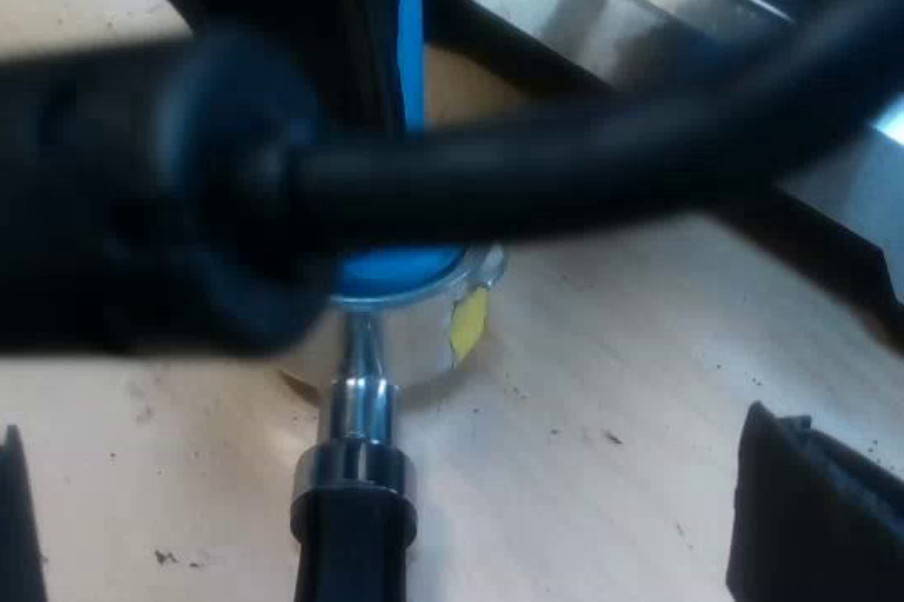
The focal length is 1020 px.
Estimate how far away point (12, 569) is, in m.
0.098
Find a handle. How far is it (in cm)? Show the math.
Pixel: (354, 532)
Opposite edges: (298, 580), (404, 585)
Size in pixels = √((404 - 298)² + (585 - 580)²) = 106 px
Physical size ≈ 2.0 cm
Distance = focal length × physical size / size in pixels = 1020 × 2.0 / 106 = 19.2 cm
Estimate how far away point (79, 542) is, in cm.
21.8
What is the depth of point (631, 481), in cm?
23.4
